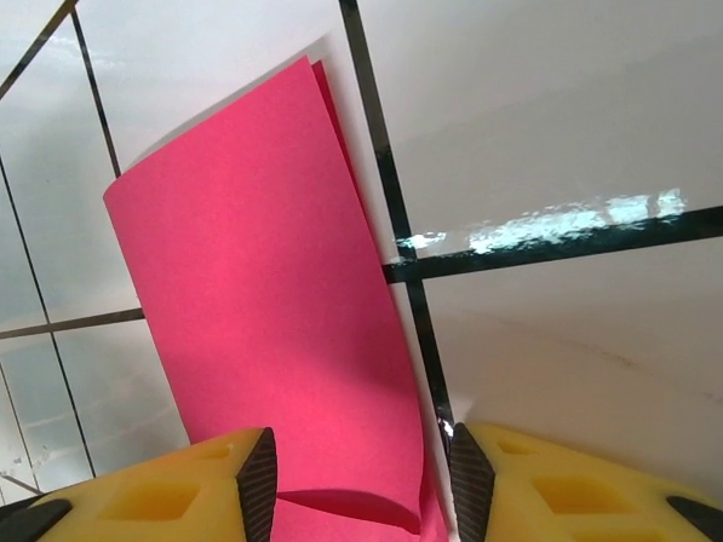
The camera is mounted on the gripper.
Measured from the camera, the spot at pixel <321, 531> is 12.6 cm away.
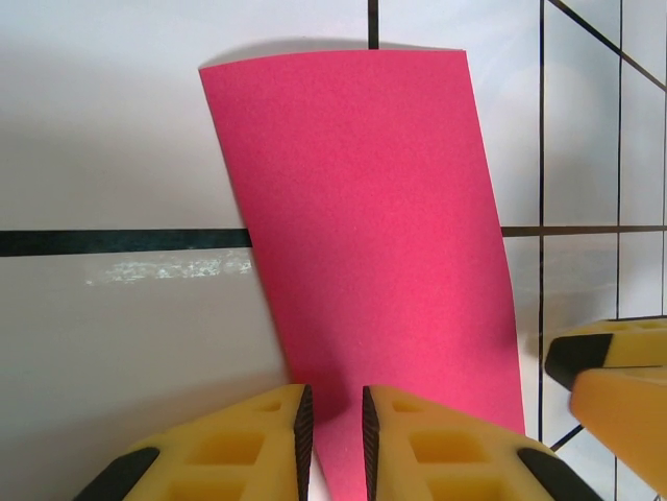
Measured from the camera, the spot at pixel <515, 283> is 16.2 cm away.
